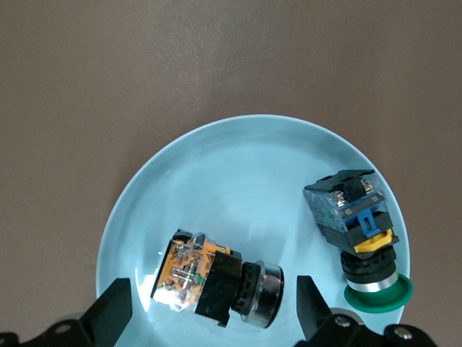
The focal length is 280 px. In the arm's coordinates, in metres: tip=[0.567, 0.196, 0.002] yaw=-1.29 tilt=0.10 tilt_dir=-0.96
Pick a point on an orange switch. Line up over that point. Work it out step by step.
Orange switch: pixel (217, 277)
Where the gripper would land: (215, 282)
Gap right in the picture ≈ 0.000 m
Gap up in the picture ≈ 0.011 m
Picture right, in the arm's axes = (cos(yaw), sin(yaw)) = (cos(-1.29), sin(-1.29)) = (0.277, -0.961)
Picture up, in the arm's axes = (-sin(yaw), cos(yaw)) = (0.961, 0.277)
Move = gap right × picture right + gap up × picture up = 0.000 × (0.277, -0.961) + 0.011 × (0.961, 0.277) = (0.011, 0.003) m
New position = tip + move = (0.567, 0.196) + (0.011, 0.003) = (0.578, 0.199) m
Distance to move = √(0.011² + 0.003²) = 0.011 m
Lined up already (within 0.02 m)? 0.011 < 0.02, so yes
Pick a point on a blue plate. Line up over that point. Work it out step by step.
Blue plate: pixel (238, 155)
Where the gripper would land: (215, 282)
Gap right in the picture ≈ 0.016 m
Gap up in the picture ≈ 0.074 m
Picture right, in the arm's axes = (cos(yaw), sin(yaw)) = (cos(-1.29), sin(-1.29)) = (0.277, -0.961)
Picture up, in the arm's axes = (-sin(yaw), cos(yaw)) = (0.961, 0.277)
Move = gap right × picture right + gap up × picture up = 0.016 × (0.277, -0.961) + 0.074 × (0.961, 0.277) = (0.076, 0.005) m
New position = tip + move = (0.567, 0.196) + (0.076, 0.005) = (0.643, 0.201) m
Distance to move = √(0.076² + 0.005²) = 0.076 m
Lined up already (within 0.02 m)? 0.076 ≥ 0.02, so no
